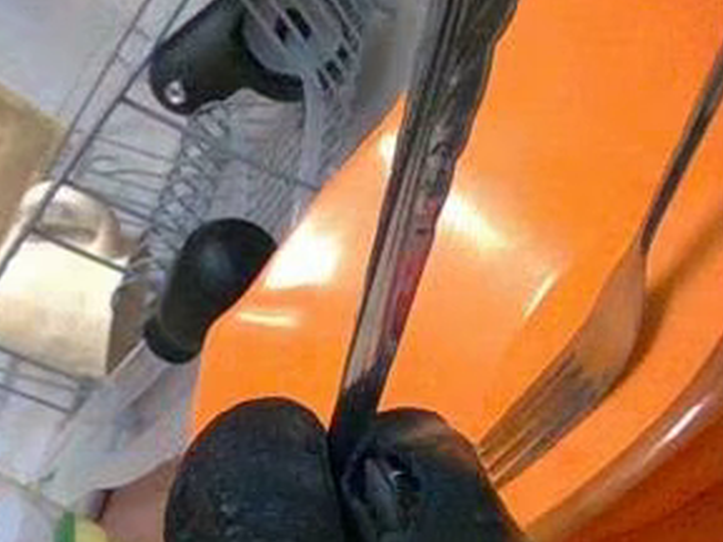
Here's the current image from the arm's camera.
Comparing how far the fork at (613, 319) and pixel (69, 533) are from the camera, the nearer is the fork at (613, 319).
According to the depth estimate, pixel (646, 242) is 23.7 cm from the camera.
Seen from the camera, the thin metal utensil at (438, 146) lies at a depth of 8.3 cm.
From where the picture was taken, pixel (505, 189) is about 27.8 cm away.
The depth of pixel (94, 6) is 85.9 cm.
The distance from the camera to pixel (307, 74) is 53.7 cm.
